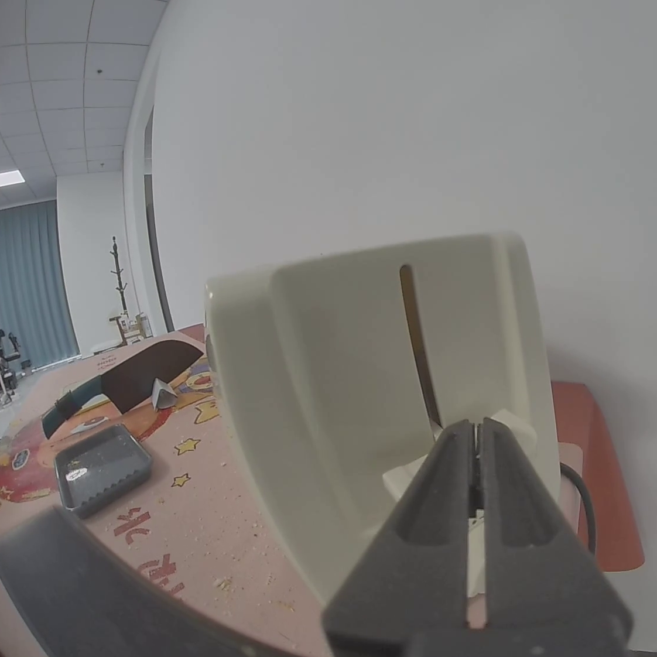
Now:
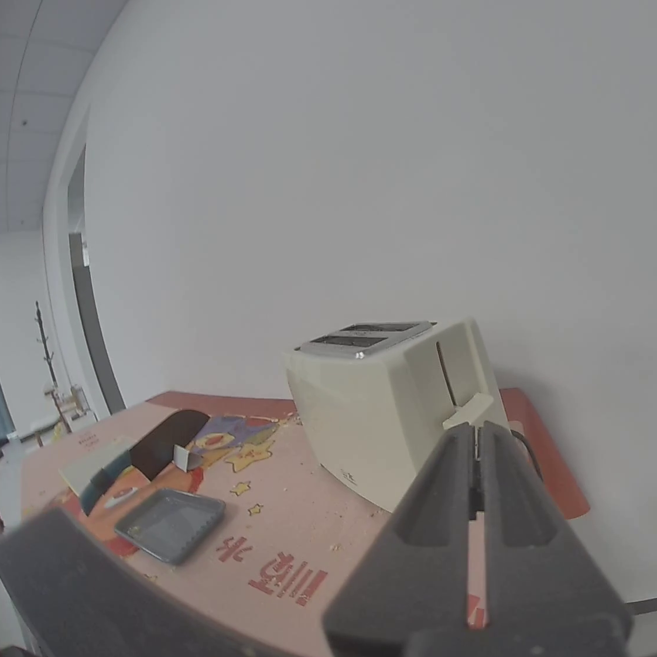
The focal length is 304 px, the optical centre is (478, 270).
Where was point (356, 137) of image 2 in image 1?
[391, 15]
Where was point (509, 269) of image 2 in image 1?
[596, 189]
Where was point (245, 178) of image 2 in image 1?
[273, 88]
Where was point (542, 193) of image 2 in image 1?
[656, 71]
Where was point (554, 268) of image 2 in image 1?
out of view
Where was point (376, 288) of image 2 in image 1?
[399, 211]
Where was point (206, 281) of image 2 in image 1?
[234, 207]
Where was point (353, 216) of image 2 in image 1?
[378, 114]
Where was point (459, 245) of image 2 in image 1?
[519, 147]
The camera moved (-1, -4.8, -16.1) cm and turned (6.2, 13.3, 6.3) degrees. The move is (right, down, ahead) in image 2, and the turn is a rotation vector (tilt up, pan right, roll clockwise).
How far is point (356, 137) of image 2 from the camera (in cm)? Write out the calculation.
Same point in image 1: (391, 15)
Lens distortion: too large to triangulate
Depth ≈ 45.9 cm
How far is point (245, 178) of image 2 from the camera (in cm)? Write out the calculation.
Same point in image 1: (273, 88)
Lens distortion: too large to triangulate
Depth ≈ 52.5 cm
